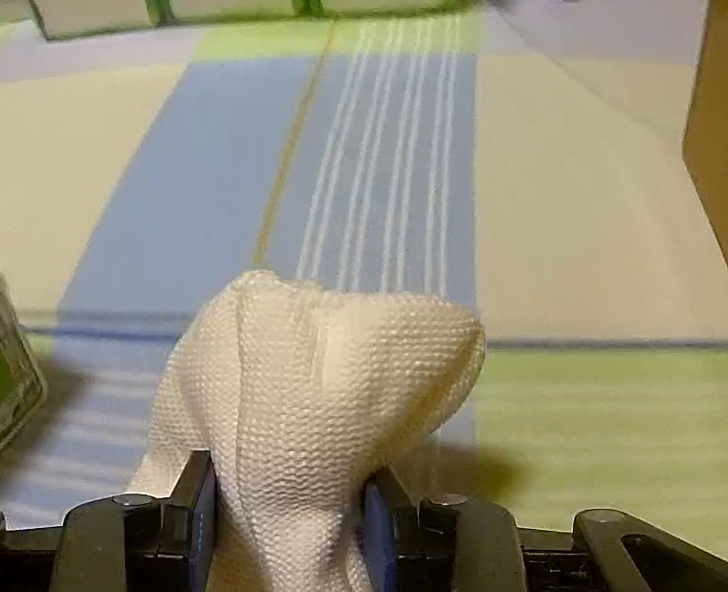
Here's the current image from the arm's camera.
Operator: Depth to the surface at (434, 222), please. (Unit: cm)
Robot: 25.9
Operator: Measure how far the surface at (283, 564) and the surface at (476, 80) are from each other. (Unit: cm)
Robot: 25.6
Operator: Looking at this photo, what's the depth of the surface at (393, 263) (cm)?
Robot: 24.7
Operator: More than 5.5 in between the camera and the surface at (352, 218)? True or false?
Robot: true
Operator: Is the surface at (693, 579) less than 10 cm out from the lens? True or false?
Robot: true
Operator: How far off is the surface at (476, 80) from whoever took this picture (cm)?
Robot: 32.0
